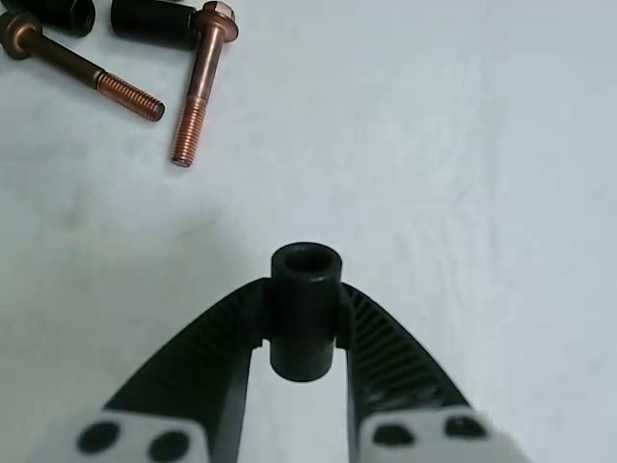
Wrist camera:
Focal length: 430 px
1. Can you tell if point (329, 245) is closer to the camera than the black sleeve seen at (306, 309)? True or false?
false
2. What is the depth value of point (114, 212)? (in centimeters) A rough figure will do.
around 18 cm
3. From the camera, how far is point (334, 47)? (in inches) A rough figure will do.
around 8 in
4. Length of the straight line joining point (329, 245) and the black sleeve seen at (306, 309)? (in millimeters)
around 69 mm
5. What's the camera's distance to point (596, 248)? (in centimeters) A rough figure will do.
around 20 cm
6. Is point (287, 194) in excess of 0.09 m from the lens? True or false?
true
